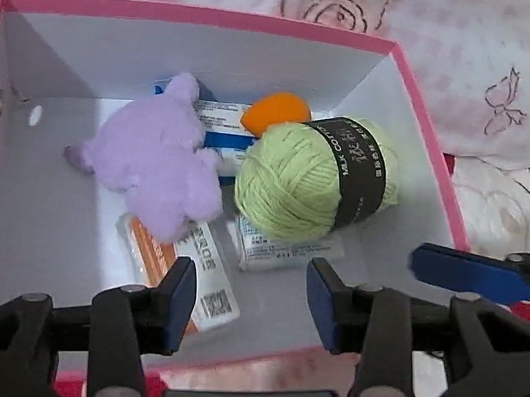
> Would you say the green yarn ball is narrower than 0.2 meters?
Yes
> For the purple plush toy to end up at the pink box at pixel (424, 130), does it shift right or left?
Right
> If the purple plush toy were picked up and set down at the green yarn ball, which way would it have moved across the image: left or right?
Right
